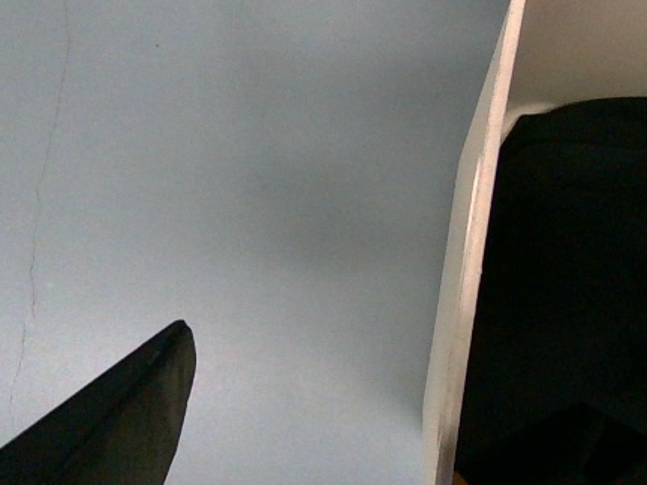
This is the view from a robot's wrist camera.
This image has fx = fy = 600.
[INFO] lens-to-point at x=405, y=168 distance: 33.9 cm
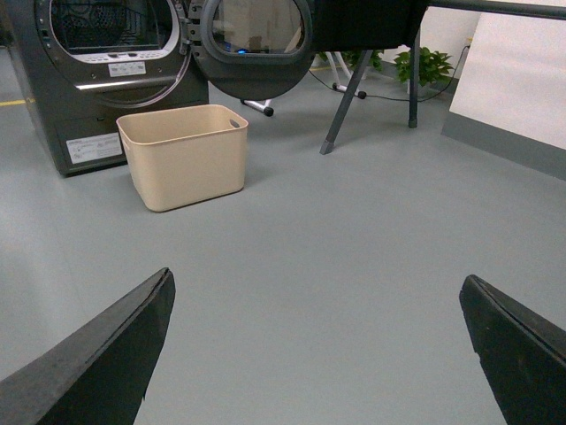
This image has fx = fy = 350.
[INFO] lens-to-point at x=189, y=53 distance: 123.6 cm
